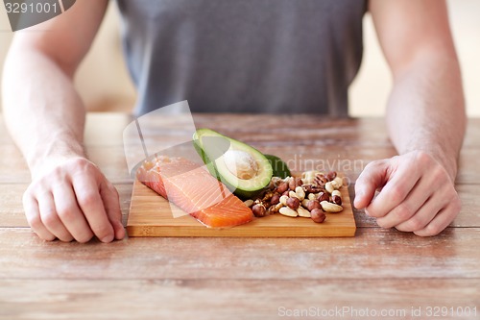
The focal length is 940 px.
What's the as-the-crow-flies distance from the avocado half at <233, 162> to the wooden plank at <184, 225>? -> As the crow flies, the avocado half at <233, 162> to the wooden plank at <184, 225> is 0.12 m.
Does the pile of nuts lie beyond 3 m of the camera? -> no
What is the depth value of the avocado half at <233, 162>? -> In camera coordinates, the avocado half at <233, 162> has a depth of 1.27 m.
